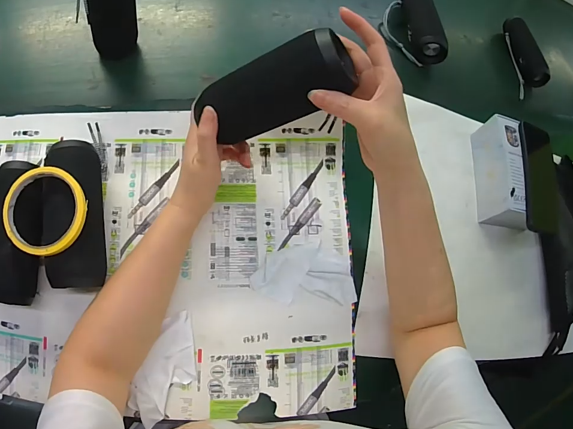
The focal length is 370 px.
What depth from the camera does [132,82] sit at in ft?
1.463

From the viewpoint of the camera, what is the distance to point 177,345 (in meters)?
0.370

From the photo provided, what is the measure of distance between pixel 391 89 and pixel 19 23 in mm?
578

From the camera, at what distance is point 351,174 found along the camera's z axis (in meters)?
0.467

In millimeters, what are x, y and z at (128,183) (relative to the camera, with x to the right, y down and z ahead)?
(-184, -35, 403)

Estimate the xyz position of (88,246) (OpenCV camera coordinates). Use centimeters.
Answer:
(-19.6, 3.7, 33.2)

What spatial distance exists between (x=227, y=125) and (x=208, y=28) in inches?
10.32

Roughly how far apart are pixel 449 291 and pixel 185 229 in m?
0.291

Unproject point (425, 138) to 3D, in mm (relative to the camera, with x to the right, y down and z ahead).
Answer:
(215, -106, 522)

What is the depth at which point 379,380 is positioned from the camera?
41.4cm

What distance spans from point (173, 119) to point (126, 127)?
0.060 m

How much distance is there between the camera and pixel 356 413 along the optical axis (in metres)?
0.390

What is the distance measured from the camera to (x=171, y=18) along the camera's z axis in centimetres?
48.5

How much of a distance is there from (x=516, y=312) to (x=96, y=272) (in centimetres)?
58.1

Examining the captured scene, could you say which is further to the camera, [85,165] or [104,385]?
[85,165]

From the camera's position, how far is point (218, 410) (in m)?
0.364

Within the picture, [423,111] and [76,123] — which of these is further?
[423,111]

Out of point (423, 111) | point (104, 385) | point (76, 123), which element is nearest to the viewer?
point (104, 385)

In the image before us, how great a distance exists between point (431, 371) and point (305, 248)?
0.204 meters

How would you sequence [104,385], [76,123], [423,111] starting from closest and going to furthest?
[104,385], [76,123], [423,111]

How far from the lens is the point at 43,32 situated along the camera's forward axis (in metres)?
0.428

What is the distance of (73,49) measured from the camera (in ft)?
1.416
